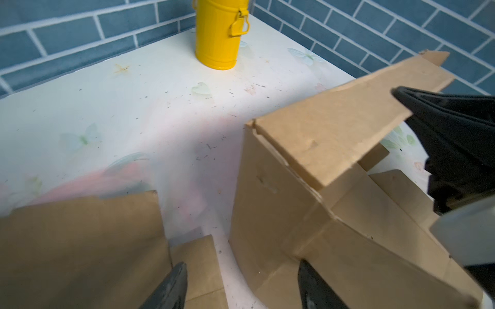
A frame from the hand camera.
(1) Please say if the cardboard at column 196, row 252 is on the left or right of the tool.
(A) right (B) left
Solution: (B)
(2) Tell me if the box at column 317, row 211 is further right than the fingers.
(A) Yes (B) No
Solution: (A)
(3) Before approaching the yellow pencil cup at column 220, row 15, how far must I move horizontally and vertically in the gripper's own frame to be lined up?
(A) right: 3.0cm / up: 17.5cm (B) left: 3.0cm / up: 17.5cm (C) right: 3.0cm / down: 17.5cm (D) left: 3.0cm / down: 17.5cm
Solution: (B)
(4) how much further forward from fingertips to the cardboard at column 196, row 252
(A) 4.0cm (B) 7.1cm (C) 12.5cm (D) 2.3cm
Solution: (B)
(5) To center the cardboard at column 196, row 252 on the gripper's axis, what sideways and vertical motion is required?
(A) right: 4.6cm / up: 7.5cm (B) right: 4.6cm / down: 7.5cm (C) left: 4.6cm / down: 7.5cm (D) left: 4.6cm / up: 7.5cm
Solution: (C)
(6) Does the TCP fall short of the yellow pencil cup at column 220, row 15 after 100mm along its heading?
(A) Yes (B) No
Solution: (A)
